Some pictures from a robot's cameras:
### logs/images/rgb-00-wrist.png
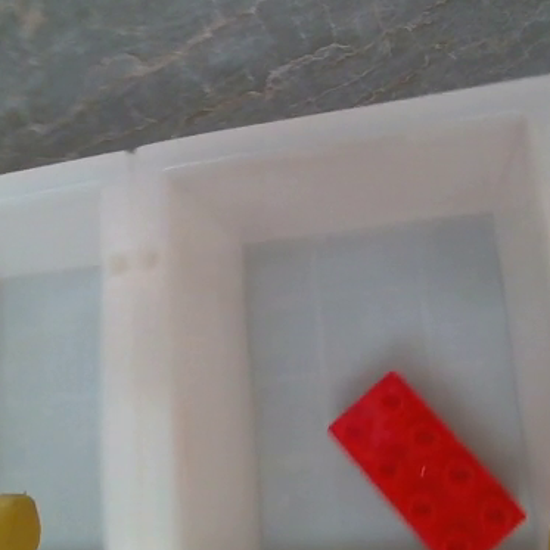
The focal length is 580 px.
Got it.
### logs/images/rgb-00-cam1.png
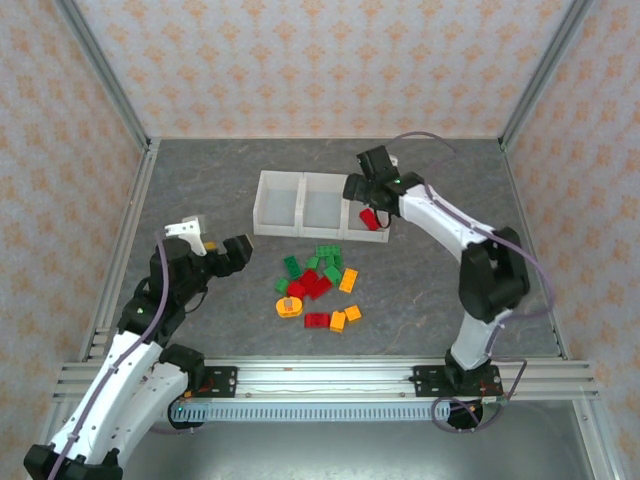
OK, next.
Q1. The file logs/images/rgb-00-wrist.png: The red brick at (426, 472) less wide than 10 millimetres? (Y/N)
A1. N

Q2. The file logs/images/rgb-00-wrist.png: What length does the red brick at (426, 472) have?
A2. 64 millimetres

